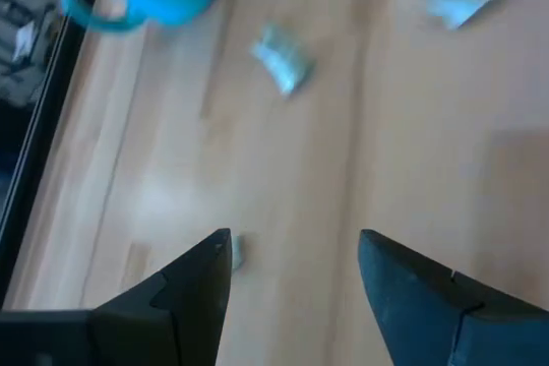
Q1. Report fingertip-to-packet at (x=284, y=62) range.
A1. ~13 centimeters

